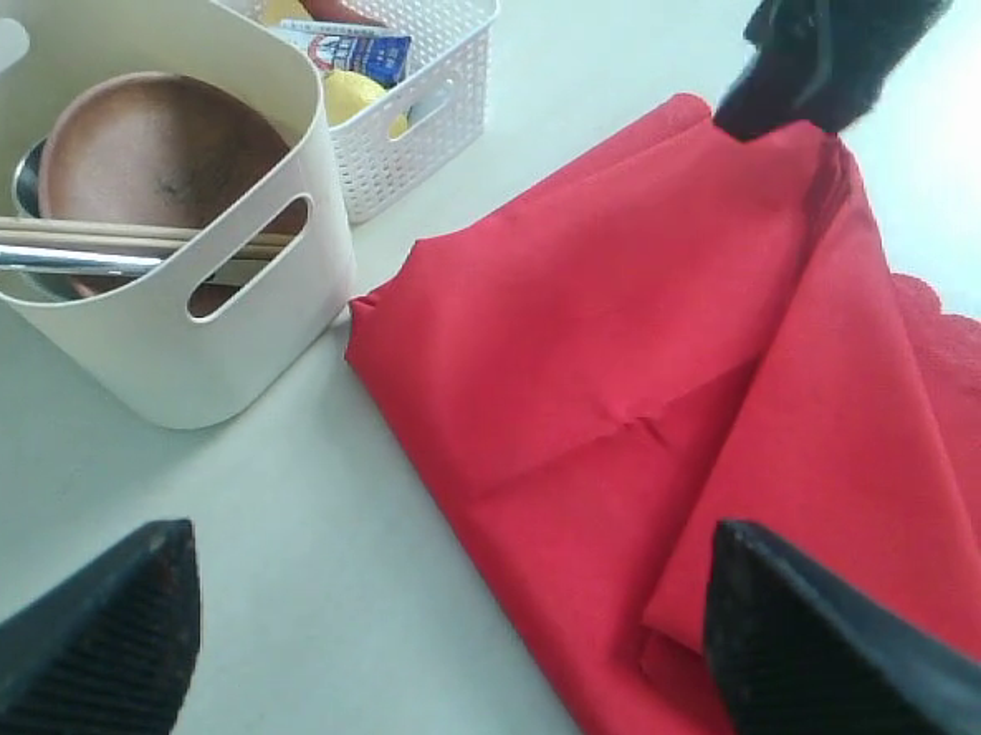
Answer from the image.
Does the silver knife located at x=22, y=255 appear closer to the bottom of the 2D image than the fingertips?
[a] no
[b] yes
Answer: a
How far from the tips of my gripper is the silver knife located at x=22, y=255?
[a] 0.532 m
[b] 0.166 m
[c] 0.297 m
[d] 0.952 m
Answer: c
